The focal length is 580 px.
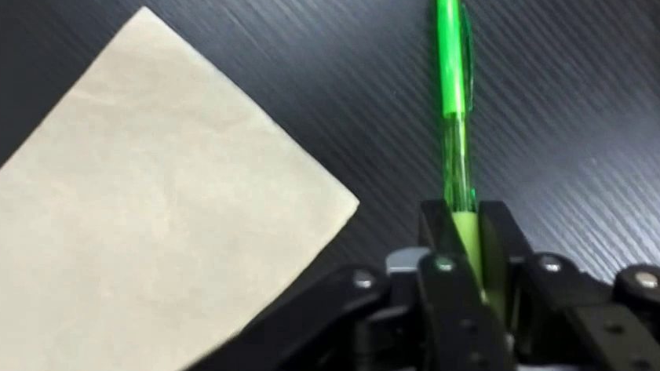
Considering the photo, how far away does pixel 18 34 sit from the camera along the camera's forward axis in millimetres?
206

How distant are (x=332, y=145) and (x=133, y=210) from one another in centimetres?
7.8

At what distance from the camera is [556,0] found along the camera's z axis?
0.20 meters

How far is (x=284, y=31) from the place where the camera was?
0.673ft

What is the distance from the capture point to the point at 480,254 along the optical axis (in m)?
0.16

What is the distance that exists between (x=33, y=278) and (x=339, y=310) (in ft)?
0.53

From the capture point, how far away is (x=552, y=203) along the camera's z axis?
216mm

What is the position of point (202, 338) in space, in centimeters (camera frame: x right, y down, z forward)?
(-5.0, 6.0, 22.8)

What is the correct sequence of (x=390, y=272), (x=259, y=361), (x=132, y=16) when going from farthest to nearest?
(x=132, y=16) > (x=390, y=272) > (x=259, y=361)

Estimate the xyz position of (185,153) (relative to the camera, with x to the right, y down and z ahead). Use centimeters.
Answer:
(-5.3, -1.2, 21.4)

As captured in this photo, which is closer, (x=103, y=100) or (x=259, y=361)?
(x=259, y=361)

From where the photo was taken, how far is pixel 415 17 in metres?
0.20

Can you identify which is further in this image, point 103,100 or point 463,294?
point 103,100

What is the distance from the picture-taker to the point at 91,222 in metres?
0.22

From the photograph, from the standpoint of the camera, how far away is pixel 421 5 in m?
0.20

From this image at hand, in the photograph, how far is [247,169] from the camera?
21.5cm

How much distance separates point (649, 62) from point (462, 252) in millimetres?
127

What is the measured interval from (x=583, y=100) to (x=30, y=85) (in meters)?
0.20

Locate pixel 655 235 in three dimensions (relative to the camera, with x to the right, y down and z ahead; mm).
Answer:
(126, 20, 218)

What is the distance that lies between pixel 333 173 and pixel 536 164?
0.08 metres

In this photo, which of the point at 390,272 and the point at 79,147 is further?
the point at 79,147

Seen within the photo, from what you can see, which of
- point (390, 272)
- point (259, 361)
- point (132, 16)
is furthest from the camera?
point (132, 16)
